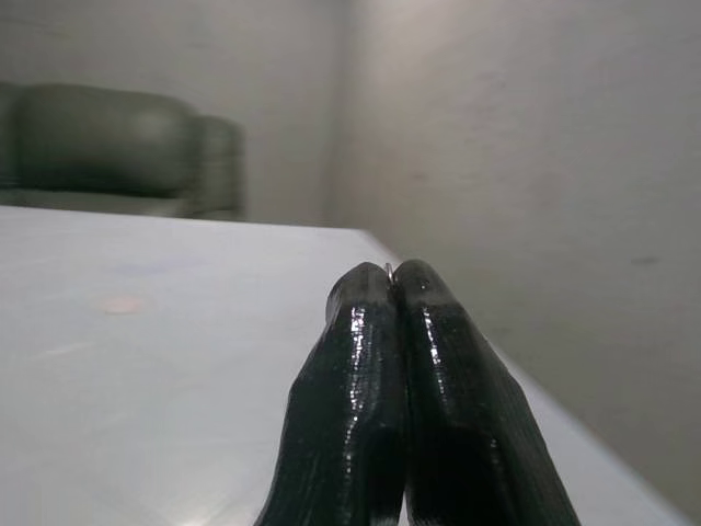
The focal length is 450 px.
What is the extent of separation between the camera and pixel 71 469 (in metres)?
0.25

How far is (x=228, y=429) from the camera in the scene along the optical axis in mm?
300

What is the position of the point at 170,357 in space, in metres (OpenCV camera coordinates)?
(-0.151, 0.084, 0.374)

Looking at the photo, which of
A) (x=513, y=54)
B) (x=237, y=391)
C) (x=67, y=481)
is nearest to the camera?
(x=67, y=481)

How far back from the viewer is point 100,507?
230 mm

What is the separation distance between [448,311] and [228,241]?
30.65 inches

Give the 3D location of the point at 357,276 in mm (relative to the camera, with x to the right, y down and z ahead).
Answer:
(2, 4, 93)

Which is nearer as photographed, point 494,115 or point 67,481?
point 67,481

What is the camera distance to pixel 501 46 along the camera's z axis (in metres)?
0.81

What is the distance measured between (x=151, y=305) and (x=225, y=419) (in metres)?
0.20

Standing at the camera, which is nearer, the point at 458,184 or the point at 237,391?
the point at 237,391

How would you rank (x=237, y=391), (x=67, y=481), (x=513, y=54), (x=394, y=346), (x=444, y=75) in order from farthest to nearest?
(x=444, y=75), (x=513, y=54), (x=237, y=391), (x=67, y=481), (x=394, y=346)

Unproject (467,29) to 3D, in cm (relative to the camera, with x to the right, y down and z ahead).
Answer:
(23.4, -45.5, 87.9)

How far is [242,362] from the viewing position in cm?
38.0

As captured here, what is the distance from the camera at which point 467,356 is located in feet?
0.21

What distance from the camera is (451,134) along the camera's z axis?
3.003 feet

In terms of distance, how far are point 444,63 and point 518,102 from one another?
0.781 ft

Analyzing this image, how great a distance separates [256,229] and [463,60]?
20.87 inches

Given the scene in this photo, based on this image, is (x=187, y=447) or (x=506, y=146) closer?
(x=187, y=447)

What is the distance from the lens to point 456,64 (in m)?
0.91

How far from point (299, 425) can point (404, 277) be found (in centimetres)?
3.9

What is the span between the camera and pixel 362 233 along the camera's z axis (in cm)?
85.6

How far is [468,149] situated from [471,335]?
0.85 meters
